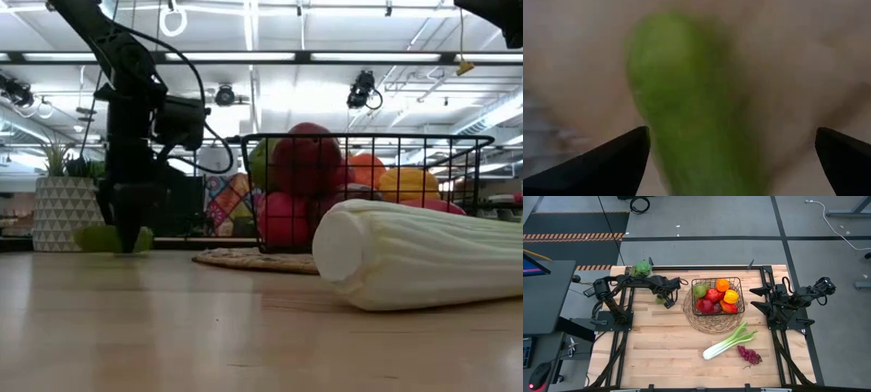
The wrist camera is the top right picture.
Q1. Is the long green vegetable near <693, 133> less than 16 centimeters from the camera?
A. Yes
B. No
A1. A

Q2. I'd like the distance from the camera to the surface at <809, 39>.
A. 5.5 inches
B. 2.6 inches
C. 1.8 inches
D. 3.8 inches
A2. D

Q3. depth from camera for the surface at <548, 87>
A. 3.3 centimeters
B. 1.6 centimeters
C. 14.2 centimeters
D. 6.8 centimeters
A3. C

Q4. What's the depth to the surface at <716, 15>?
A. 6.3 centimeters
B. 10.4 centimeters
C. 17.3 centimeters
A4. B

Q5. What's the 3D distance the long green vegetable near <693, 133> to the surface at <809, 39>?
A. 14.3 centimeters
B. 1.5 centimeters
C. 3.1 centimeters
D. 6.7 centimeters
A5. D

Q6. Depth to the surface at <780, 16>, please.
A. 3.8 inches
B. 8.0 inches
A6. A

